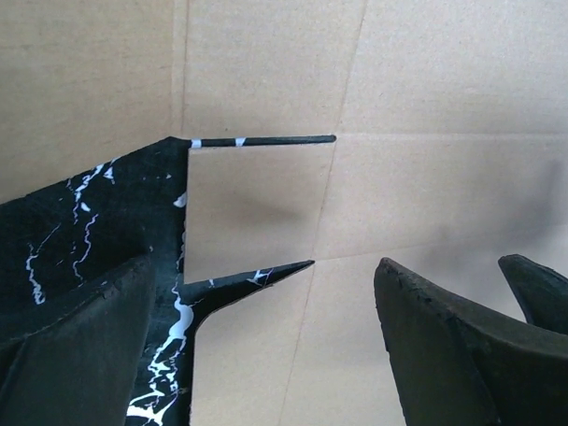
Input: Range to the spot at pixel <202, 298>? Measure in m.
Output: 0.168 meters.
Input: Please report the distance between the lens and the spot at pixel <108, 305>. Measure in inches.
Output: 4.1 inches.
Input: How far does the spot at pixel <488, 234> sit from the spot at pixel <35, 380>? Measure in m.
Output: 0.232 meters.
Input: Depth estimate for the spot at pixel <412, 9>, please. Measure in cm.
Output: 14.3 centimeters.
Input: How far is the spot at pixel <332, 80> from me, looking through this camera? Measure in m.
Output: 0.143 meters.
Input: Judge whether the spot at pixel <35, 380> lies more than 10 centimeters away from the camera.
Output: No.
